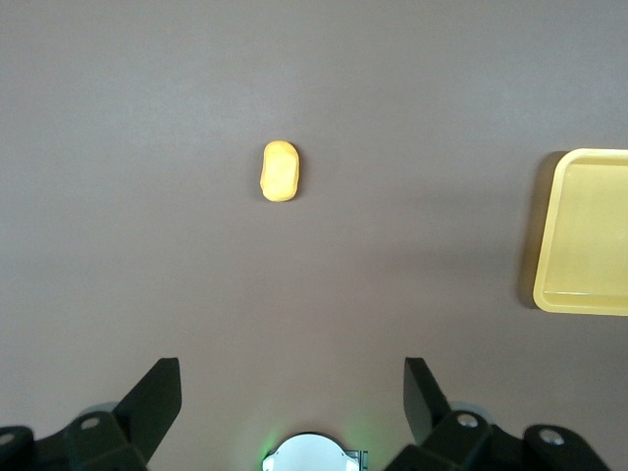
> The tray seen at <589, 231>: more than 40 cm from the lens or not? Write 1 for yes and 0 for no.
1
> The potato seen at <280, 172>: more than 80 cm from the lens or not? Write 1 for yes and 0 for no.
0
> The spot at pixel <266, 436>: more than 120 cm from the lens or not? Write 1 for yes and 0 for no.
0
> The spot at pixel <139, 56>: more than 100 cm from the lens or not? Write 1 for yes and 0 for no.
0
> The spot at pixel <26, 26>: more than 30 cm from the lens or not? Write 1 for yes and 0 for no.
1
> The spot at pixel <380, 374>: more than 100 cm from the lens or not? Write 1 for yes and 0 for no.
0
